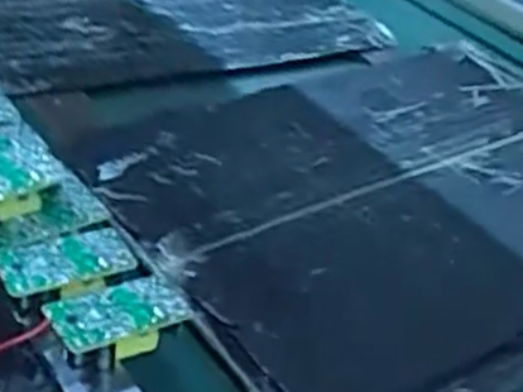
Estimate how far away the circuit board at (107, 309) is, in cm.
41.0
